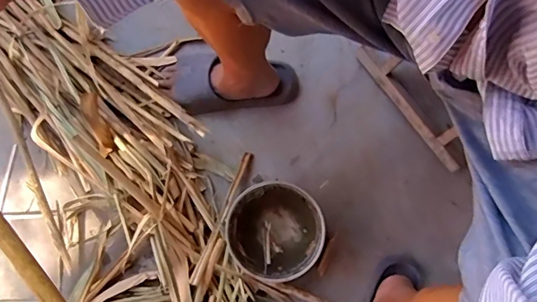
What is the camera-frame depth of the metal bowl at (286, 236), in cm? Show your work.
Edge pixels: (274, 181), (275, 283)
Real size parallel to the image plane ~ 17.5 cm
Size in pixels = sqrt((275 - 274)**2 + (283 - 181)**2) = 102 px
Focal length ~ 450 px
Distance from the camera = focal length * real size / size in pixels = 450 * 17.5 / 102 = 77.2 cm
